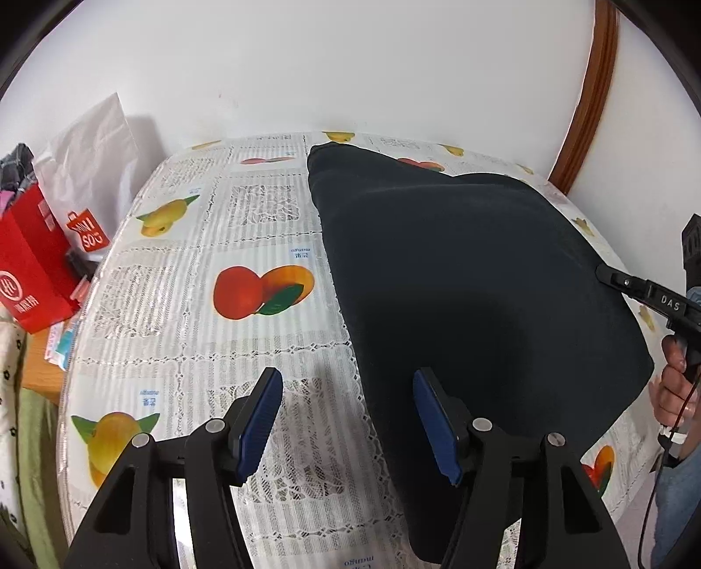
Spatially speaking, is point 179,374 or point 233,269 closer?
point 179,374

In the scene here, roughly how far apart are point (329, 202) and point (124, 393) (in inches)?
8.84

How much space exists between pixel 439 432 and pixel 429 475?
1.55 inches

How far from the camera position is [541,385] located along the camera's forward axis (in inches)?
5.00

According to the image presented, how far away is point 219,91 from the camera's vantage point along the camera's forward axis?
0.317 meters

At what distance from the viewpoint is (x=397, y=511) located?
12.0cm

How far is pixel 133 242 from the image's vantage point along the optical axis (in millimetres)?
221

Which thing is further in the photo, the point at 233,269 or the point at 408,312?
the point at 233,269

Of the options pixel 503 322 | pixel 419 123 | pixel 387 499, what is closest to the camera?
pixel 387 499

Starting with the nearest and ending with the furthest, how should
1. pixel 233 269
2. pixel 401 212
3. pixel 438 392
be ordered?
pixel 438 392, pixel 401 212, pixel 233 269

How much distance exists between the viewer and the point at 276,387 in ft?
0.352

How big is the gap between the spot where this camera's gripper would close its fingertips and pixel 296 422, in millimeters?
51

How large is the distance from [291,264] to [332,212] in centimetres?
5.7

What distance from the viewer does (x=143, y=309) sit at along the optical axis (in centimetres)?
18.1

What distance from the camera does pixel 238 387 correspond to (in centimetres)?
15.7

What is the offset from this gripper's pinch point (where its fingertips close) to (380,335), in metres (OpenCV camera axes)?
(0.018, -0.018, 0.010)

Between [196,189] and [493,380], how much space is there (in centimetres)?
36.4

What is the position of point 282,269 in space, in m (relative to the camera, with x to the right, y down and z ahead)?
(-0.054, -0.028, 0.220)

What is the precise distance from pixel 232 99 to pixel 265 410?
1.631 ft

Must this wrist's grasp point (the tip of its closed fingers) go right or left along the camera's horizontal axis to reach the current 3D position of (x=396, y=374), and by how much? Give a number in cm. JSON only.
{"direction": "right", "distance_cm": 2.4}

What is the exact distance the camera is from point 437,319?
146 millimetres

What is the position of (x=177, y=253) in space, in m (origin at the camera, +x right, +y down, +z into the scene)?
(-0.163, -0.048, 0.220)

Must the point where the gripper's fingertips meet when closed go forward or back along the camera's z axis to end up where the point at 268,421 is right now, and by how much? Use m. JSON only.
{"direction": "back", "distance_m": 0.040}

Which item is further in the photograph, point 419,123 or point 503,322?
point 419,123

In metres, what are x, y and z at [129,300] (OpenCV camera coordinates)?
(-0.194, -0.003, 0.182)

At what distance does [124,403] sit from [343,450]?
6.18 inches

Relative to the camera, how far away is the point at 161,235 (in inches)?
9.05
